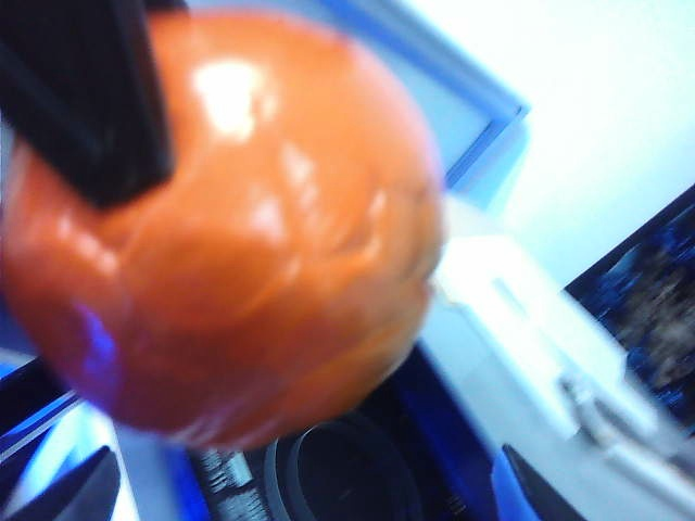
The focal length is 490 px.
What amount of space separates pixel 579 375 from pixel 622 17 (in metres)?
0.651

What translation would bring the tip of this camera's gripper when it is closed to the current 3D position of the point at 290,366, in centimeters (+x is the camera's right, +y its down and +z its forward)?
(0.1, -2.4, -3.4)

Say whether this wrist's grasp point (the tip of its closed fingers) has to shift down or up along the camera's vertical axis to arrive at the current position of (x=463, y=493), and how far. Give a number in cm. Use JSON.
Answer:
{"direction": "down", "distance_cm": 6.5}

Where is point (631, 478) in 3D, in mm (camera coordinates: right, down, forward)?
(151, 119, 269)

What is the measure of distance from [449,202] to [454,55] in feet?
0.920

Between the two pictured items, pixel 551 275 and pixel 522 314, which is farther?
pixel 551 275

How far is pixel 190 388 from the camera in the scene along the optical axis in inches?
2.48

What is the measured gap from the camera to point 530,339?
0.319m

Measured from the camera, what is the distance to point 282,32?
6.7cm

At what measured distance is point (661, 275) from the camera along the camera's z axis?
0.579 m

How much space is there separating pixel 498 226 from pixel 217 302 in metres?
0.468

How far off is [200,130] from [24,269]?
0.093 ft

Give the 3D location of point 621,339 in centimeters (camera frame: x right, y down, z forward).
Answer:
(31.1, 9.3, 57.7)

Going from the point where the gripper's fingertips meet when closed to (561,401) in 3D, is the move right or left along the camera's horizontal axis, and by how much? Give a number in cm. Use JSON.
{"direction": "right", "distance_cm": 12.6}

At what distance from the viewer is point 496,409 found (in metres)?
0.230

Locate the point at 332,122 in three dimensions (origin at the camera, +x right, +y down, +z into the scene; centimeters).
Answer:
(-0.3, -1.7, 6.2)

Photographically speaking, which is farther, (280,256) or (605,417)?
(605,417)

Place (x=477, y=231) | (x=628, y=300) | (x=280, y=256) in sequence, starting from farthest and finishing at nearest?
(x=628, y=300) > (x=477, y=231) > (x=280, y=256)

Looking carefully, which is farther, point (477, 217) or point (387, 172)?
point (477, 217)

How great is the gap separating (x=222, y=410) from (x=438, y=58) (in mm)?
624

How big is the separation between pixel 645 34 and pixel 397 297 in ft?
2.748

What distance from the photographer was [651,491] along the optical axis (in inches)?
10.80

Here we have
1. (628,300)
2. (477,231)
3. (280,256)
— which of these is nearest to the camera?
(280,256)

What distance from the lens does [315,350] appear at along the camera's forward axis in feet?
0.200

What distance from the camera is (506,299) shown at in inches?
13.54

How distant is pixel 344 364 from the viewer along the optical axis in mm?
65

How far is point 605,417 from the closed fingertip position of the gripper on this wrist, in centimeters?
25.0
